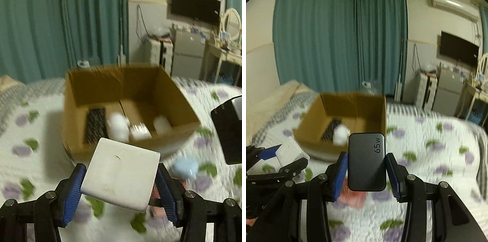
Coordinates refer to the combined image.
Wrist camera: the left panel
Operator: Is the width of the white square block near (121, 173) above 2 cm? Write 1 for yes and 0 for no.
Robot: 1
